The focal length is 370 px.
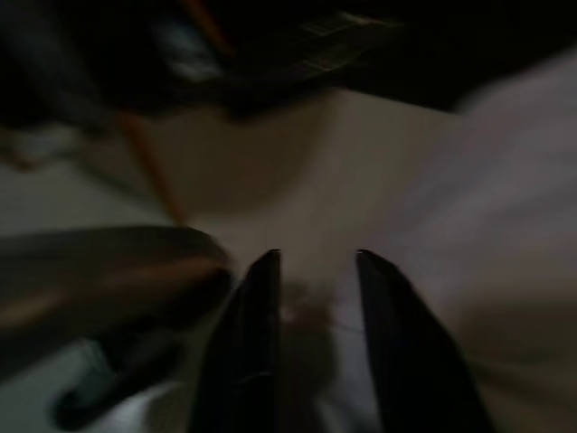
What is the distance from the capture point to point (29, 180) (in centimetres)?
84.6

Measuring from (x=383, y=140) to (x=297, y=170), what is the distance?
0.694 ft

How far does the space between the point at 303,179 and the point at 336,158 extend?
91 millimetres

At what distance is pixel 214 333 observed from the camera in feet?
0.277

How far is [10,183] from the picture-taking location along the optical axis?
84.3cm

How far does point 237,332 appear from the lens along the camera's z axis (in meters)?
0.077

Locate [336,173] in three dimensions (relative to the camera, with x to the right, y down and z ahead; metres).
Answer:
(0.108, -0.097, 0.815)

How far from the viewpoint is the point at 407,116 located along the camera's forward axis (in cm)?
85.7

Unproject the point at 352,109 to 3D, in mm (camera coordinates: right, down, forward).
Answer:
(154, -258, 877)

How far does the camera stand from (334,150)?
83.7 cm

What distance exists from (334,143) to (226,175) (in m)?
0.258

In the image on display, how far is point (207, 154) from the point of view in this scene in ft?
2.762

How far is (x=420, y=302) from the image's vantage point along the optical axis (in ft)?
0.306

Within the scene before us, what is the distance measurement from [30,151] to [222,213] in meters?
0.500

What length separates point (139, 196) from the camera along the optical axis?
832mm

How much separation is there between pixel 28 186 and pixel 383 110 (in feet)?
2.803

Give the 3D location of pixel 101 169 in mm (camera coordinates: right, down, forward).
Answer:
(-436, -110, 848)
